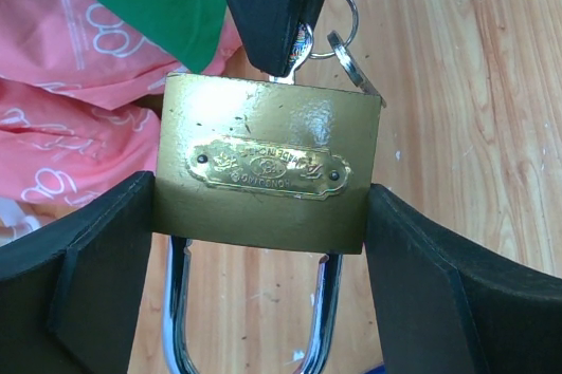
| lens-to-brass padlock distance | 13.6 centimeters |
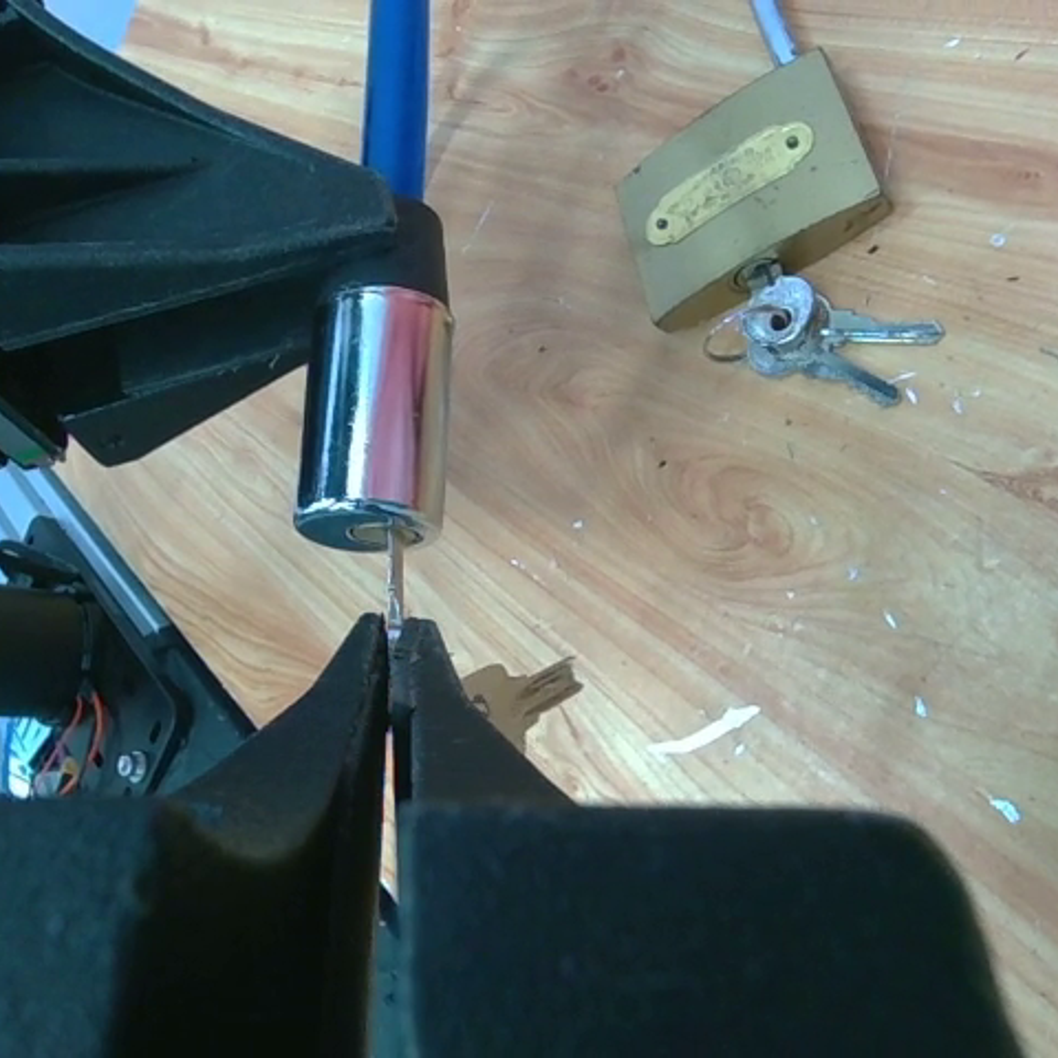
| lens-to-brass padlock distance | 24.8 centimeters |
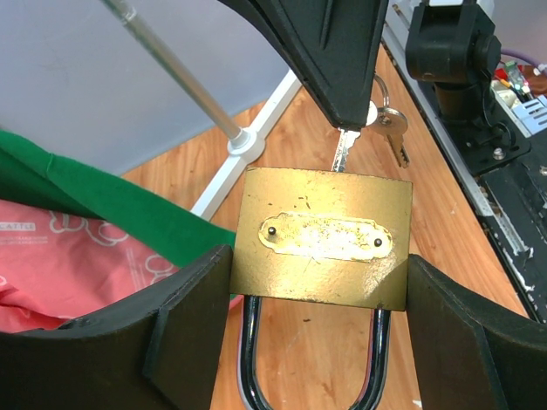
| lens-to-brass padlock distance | 13.9 centimeters |
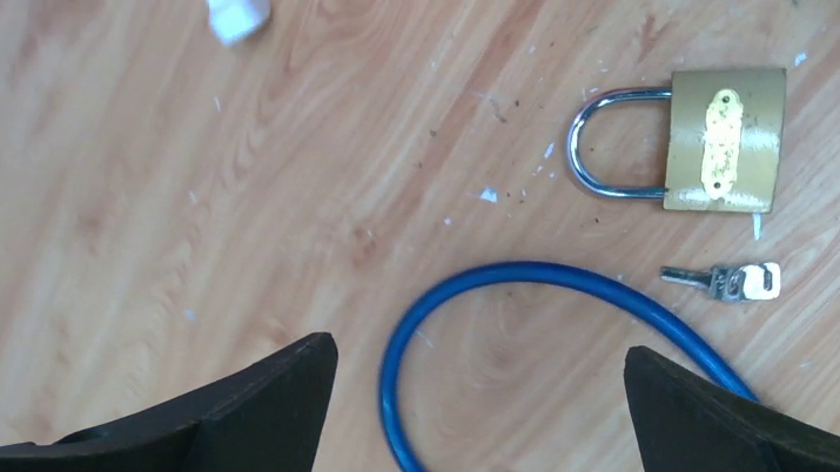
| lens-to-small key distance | 25.4 centimeters |
